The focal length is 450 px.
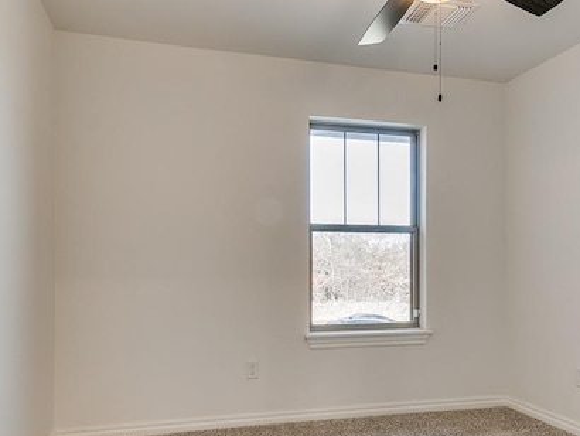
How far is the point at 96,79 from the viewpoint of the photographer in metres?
2.93

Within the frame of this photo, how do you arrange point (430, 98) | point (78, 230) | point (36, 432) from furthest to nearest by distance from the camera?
point (430, 98)
point (78, 230)
point (36, 432)

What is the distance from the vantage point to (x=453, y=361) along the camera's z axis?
3260 millimetres

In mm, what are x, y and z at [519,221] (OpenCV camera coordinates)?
(1707, 33, 3319)

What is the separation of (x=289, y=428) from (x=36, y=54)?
260 centimetres

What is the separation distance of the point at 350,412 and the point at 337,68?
2412mm

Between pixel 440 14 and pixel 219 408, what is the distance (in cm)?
266

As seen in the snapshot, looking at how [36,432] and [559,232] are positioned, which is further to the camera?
[559,232]

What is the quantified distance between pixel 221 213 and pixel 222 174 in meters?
0.25

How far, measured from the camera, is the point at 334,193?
130 inches

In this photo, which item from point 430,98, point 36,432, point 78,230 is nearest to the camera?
point 36,432

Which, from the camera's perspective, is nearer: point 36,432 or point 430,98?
point 36,432

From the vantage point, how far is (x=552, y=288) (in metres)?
2.99

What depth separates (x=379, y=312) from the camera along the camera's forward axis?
329 cm

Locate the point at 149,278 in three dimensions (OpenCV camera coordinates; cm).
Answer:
(-88, 39, 287)

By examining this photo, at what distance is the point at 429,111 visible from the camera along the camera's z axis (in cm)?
342

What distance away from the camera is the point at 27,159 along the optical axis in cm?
231

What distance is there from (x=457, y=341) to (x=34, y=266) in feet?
9.20

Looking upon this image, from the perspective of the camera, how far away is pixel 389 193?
11.2ft

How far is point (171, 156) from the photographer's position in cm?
298

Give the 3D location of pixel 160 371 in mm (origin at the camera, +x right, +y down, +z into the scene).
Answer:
(-819, 979, 2829)

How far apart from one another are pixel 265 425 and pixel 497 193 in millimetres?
2419

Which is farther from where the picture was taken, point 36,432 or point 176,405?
point 176,405
